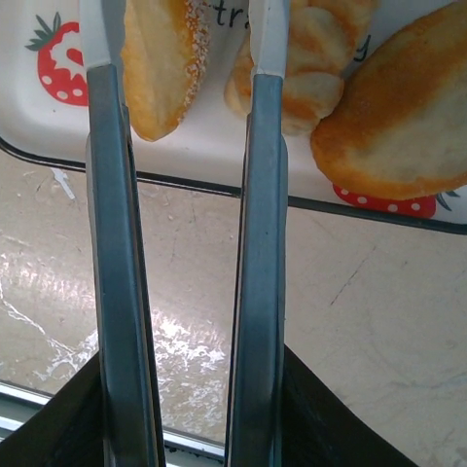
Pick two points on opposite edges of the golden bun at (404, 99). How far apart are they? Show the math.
True size: about 9.4 cm
Opposite edges: (404, 27), (404, 199)
Size in pixels = 199 - 27 = 172 px
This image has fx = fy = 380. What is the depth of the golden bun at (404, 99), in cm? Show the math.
Distance from the camera = focal length * true size / size in pixels = 380 * 9.4 / 172 = 20.8 cm
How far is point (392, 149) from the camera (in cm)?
19.9
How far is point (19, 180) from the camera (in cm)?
24.0
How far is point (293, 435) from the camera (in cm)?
7.7
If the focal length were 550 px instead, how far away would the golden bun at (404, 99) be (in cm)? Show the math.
Distance from the camera = focal length * true size / size in pixels = 550 * 9.4 / 172 = 30.1 cm
